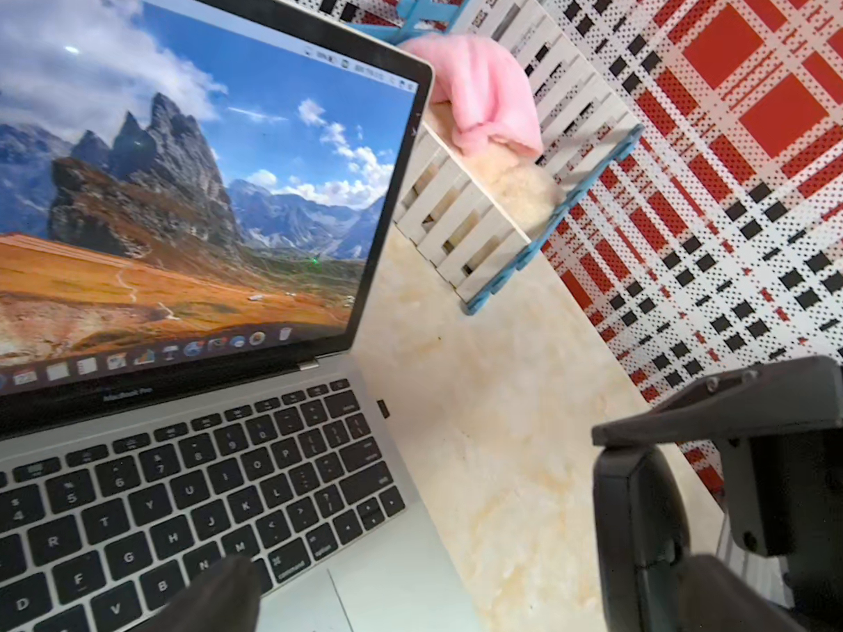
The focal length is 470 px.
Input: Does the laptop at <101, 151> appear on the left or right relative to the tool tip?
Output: left
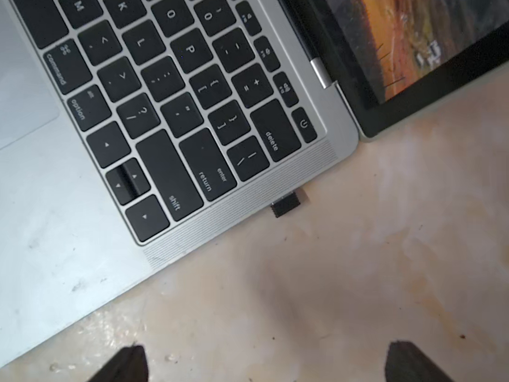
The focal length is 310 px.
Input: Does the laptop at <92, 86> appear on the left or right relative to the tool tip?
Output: left
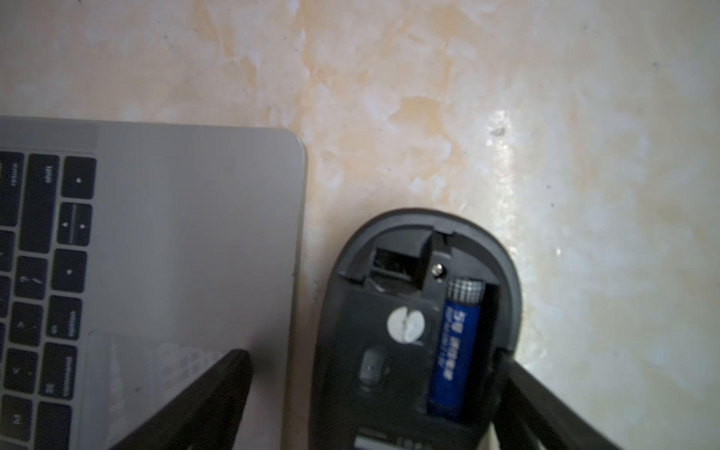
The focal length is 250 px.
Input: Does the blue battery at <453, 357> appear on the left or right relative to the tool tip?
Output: right
